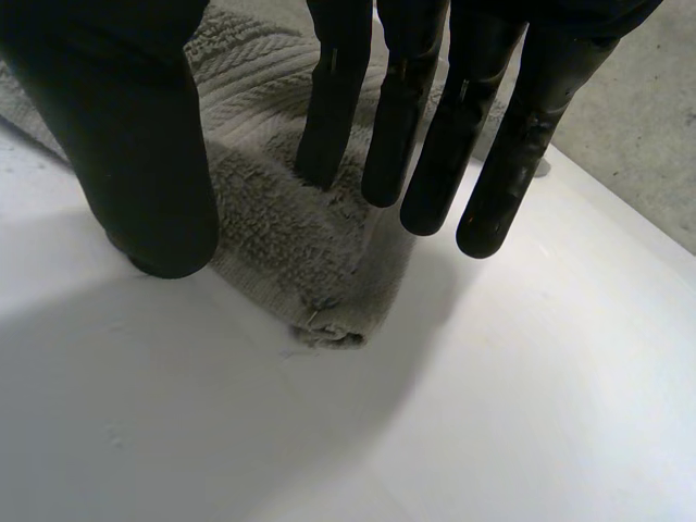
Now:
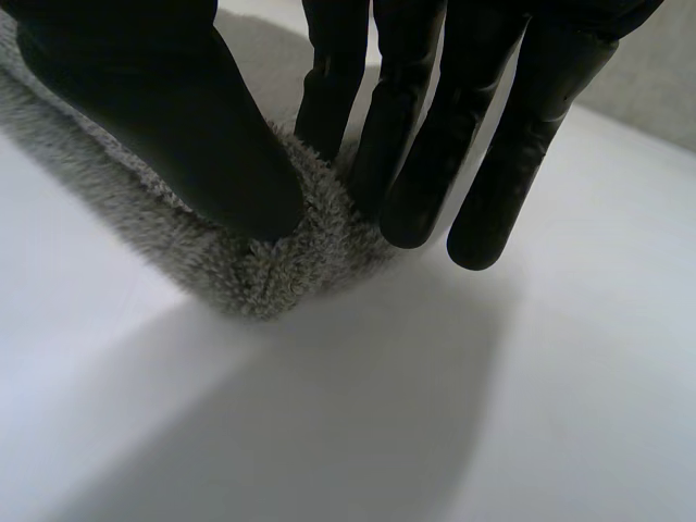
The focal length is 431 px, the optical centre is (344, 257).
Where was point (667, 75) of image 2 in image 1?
[596, 96]
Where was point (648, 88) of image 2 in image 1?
[577, 106]
